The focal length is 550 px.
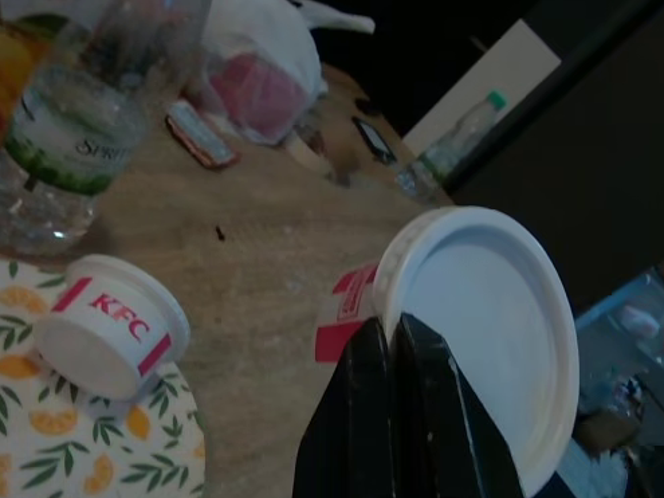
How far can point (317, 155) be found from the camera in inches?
24.15

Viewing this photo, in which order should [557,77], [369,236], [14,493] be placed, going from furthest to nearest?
[557,77], [369,236], [14,493]

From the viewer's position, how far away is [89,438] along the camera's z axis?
246mm

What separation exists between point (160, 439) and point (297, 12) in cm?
45.2

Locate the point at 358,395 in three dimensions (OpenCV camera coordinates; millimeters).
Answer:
(4, 22, 79)

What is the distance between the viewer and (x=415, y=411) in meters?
0.077

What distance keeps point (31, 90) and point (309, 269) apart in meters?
0.264

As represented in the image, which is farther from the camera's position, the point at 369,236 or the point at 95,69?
the point at 369,236

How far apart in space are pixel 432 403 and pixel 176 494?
0.712 feet

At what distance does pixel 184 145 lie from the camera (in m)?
0.465

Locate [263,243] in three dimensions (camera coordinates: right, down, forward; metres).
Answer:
(-0.056, -0.004, 0.451)

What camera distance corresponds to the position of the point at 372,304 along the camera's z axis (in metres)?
0.112

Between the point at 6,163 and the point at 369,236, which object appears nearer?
the point at 6,163

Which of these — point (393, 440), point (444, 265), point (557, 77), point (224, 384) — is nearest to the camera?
point (393, 440)

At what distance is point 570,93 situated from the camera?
1.087 meters

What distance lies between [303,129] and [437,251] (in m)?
0.500

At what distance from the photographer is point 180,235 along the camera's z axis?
38.9 centimetres

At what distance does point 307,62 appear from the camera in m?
0.558

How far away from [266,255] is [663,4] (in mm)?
987

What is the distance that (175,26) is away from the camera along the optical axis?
235 mm

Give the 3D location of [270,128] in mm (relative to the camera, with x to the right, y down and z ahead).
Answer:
(-63, -122, 562)

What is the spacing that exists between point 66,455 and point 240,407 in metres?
0.104

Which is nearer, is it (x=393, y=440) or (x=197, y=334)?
(x=393, y=440)
